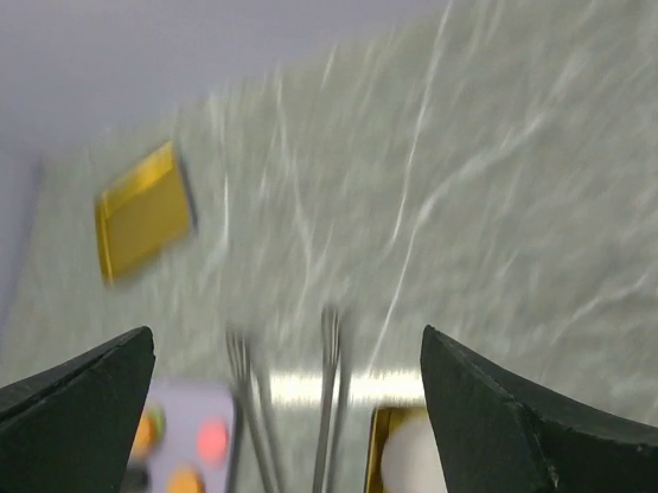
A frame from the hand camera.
Q1. Give me the side offset to the orange cookie near x=185, y=485, measured from the fingertips. Give it in centimeters. A rough figure will do.
A1. The left/right displacement of the orange cookie near x=185, y=485 relative to the tool tip is 12 cm left.

Q2. Estimate how far the purple tray near x=190, y=403 sits to the left or right of the gripper tips. Give it in centimeters. A rough figure will do.
A2. Laterally, the purple tray near x=190, y=403 lies away from the gripper tips by 13 cm left.

Q3. How far should the end effector advance along its axis to be level with the purple tray near x=190, y=403, in centimeters? A rough figure will do.
A3. The approach depth from the fingertips to the purple tray near x=190, y=403 is about 16 cm.

